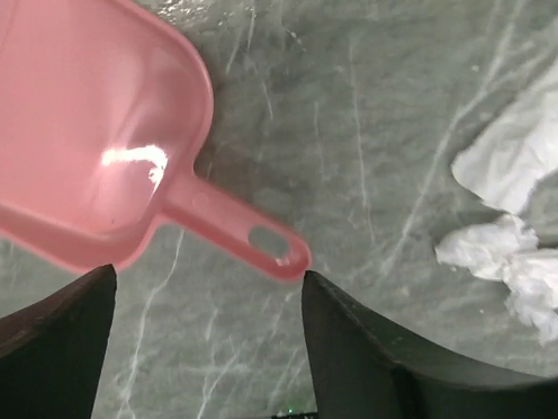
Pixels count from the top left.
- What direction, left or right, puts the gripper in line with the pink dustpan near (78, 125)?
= left
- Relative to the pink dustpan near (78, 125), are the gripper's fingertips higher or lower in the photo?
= lower
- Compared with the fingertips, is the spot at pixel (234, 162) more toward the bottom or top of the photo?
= top
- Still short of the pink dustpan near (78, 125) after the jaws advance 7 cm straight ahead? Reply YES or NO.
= YES
